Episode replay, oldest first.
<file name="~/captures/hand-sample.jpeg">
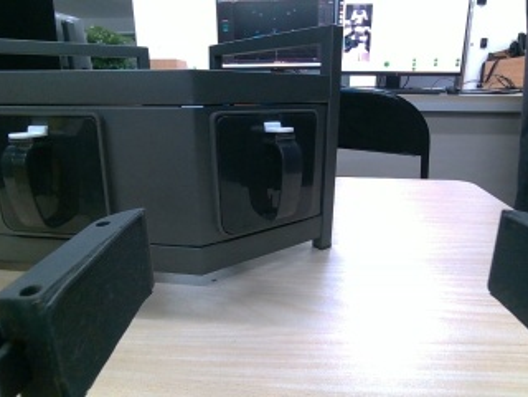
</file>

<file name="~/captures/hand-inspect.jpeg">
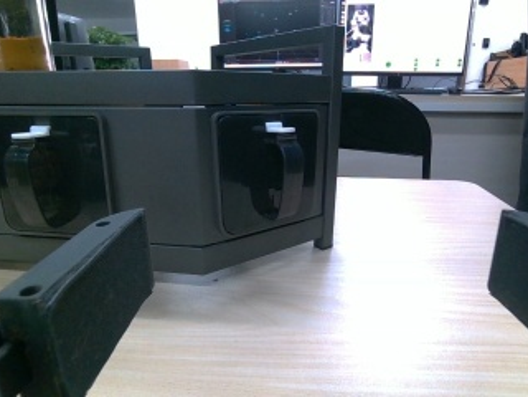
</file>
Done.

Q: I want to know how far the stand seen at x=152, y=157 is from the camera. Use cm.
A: 22.0 cm.
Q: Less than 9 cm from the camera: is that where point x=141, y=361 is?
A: No.
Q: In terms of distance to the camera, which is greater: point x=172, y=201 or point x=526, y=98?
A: Point x=526, y=98.
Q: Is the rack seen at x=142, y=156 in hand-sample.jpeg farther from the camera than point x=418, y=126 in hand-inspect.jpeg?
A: No.
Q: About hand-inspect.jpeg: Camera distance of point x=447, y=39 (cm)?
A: 160.1 cm.
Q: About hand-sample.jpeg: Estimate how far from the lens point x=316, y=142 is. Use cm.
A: 26.8 cm.
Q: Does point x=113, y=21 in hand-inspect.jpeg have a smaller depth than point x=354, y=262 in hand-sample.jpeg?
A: No.
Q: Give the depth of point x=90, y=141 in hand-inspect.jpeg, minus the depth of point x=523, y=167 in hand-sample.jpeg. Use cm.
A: -96.6 cm.
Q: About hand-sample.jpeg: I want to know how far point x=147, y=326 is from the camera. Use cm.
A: 20.2 cm.
